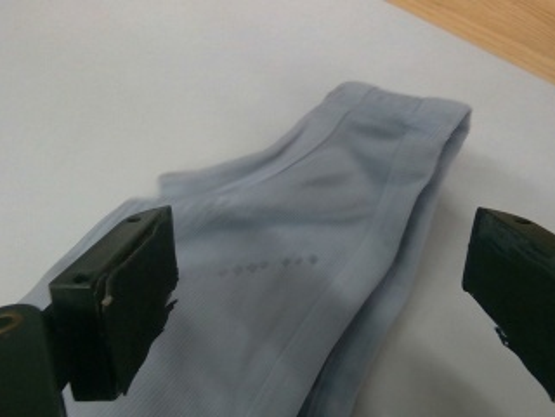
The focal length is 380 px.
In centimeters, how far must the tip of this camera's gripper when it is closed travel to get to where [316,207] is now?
4.6

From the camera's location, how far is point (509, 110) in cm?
18.0

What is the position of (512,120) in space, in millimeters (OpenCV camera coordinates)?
(113, -42, 178)

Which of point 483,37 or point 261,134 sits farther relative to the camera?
point 483,37

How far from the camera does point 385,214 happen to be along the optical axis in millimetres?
149

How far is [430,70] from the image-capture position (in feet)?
0.639

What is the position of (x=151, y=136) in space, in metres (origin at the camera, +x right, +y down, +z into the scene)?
(-0.066, -0.038, 0.198)

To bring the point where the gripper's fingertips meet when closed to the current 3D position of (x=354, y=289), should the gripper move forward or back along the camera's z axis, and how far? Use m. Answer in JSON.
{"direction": "forward", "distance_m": 0.024}

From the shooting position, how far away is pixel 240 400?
0.394 feet

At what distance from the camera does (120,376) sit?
68mm

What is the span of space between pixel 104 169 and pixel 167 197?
4.1 centimetres

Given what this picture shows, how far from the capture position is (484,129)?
17.7 cm

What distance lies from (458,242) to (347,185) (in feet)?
0.172

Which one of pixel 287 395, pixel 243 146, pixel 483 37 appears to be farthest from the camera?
pixel 483 37

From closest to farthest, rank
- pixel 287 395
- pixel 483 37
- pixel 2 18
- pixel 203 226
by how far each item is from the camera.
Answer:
1. pixel 287 395
2. pixel 203 226
3. pixel 483 37
4. pixel 2 18

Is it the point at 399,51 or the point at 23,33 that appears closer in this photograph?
the point at 399,51

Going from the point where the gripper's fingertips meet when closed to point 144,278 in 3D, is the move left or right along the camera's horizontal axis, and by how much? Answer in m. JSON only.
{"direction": "left", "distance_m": 0.038}

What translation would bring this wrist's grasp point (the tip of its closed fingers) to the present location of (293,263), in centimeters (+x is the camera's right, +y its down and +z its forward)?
(-0.4, 1.5, 3.5)

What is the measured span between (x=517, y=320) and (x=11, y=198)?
0.220 m

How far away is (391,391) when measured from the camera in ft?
0.451

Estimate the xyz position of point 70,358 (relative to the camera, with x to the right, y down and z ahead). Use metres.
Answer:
(-0.036, 0.026, 0.065)

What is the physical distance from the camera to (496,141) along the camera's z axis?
174 millimetres

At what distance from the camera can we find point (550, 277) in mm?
69

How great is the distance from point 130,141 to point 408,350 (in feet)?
0.538

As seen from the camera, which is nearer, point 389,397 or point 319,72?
point 389,397

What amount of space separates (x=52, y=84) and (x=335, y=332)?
0.213m
